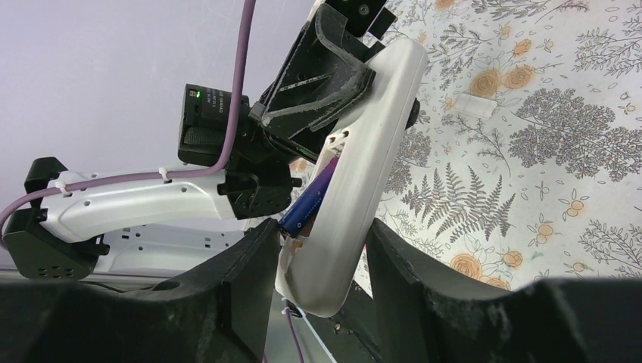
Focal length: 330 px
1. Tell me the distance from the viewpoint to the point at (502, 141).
approx. 38.4 centimeters
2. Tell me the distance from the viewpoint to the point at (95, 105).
approx. 61.3 centimeters
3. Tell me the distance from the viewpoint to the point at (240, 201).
approx. 33.5 centimeters
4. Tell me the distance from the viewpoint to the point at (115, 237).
approx. 38.9 centimeters
